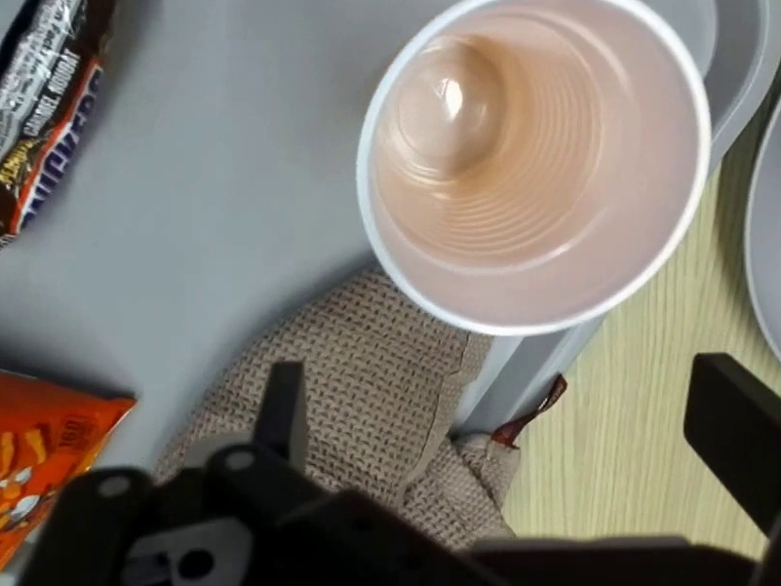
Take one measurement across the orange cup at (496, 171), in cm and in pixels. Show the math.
Real size ≈ 9.1 cm
Opposite edges: (365, 229), (701, 82)
Size in pixels = √((701 - 365)² + (229 - 82)²) = 367 px
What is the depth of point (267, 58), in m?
0.278
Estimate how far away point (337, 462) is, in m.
0.302
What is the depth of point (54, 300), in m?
0.307
